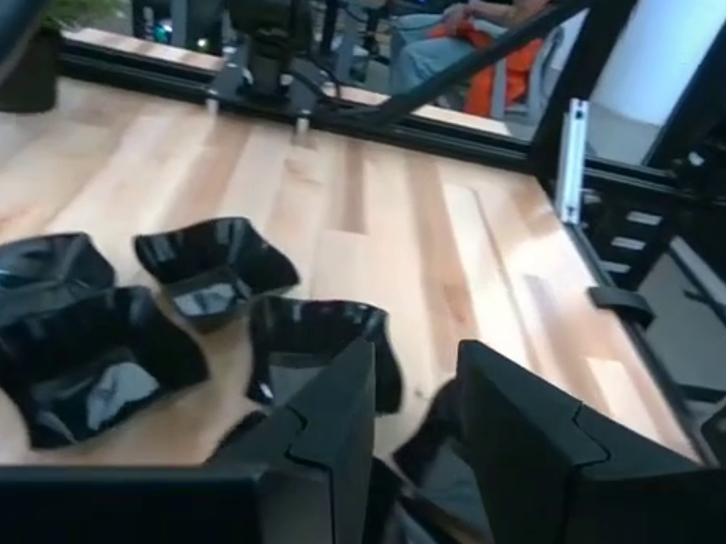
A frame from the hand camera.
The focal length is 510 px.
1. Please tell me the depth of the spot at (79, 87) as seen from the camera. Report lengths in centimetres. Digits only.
58.3
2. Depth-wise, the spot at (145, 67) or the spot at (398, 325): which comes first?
spot at (398, 325)
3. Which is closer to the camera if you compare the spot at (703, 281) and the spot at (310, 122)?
spot at (310, 122)
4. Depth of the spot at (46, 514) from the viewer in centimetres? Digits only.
3.5
